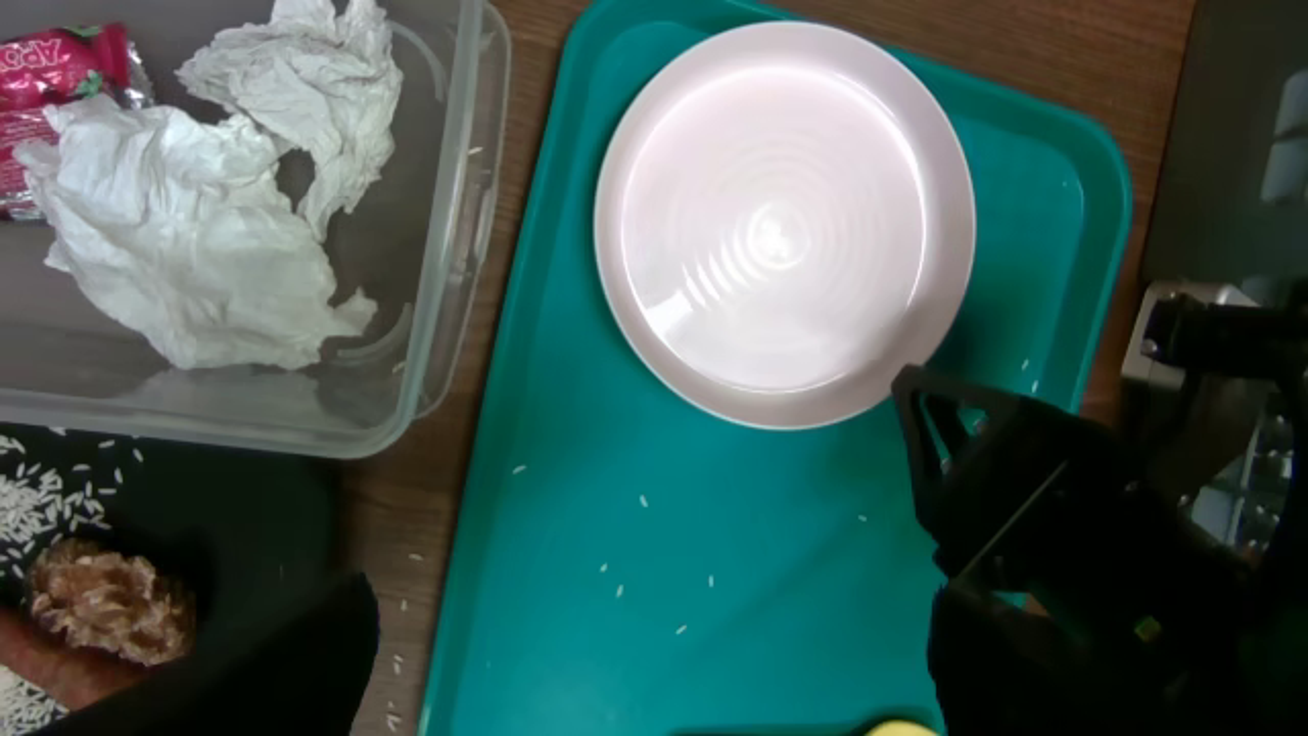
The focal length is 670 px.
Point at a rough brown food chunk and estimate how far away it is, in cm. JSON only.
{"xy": [107, 604], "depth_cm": 27.2}
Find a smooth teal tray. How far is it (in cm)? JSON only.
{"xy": [565, 657], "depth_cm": 33.0}
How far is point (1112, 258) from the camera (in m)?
0.351
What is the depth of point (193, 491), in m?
0.290
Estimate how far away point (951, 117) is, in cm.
33.9
